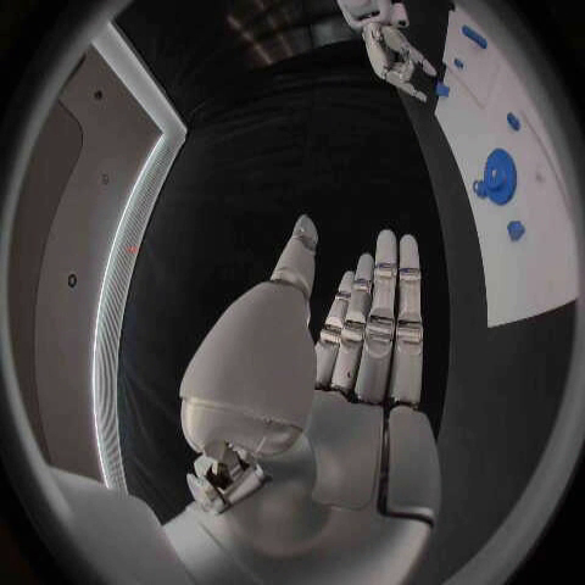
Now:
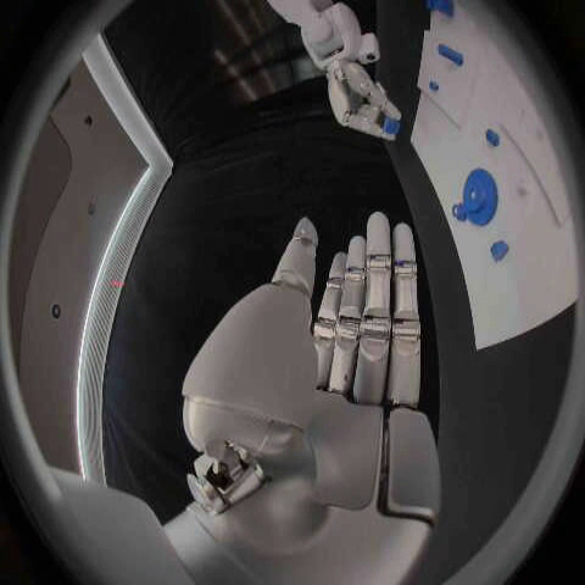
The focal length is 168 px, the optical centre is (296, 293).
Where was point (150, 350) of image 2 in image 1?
[165, 312]
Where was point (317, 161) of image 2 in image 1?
[336, 127]
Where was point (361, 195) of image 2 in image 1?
[381, 165]
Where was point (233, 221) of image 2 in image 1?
[249, 184]
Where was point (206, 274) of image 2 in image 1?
[222, 237]
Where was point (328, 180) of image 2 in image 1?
[347, 147]
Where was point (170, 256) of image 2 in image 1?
[185, 220]
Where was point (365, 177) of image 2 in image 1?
[385, 147]
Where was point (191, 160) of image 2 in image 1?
[205, 126]
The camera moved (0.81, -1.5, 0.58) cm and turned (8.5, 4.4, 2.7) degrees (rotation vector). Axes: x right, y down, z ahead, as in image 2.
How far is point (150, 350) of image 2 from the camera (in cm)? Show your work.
Same point in image 1: (165, 312)
Lens distortion: too large to triangulate
Depth ≈ 64.5 cm
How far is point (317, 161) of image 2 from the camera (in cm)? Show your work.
Same point in image 1: (336, 127)
Lens distortion: too large to triangulate
Depth ≈ 81.9 cm
